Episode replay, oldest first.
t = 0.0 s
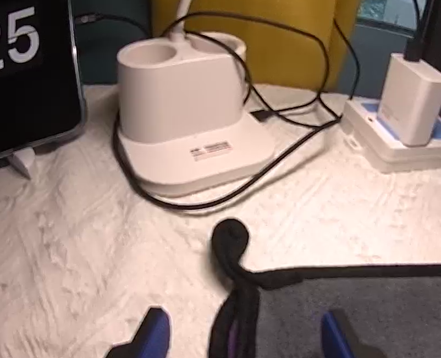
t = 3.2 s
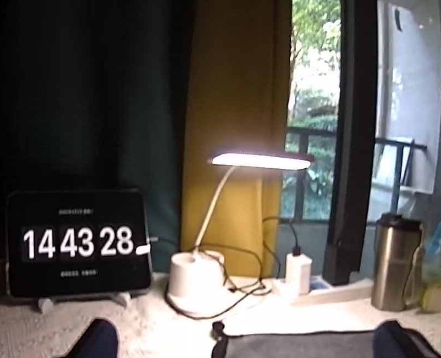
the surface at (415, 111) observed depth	232 centimeters
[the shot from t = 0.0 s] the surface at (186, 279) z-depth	16 centimeters
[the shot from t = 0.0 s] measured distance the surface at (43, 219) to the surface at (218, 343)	13 centimeters
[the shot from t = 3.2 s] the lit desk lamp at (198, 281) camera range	52 centimeters
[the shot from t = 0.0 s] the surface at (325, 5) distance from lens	23 centimeters
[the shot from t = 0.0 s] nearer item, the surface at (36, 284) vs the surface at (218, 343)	the surface at (218, 343)
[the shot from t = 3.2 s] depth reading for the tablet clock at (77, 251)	51 centimeters
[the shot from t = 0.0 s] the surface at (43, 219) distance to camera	19 centimeters
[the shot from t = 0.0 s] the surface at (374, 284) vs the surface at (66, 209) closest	the surface at (374, 284)
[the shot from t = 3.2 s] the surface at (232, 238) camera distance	58 centimeters
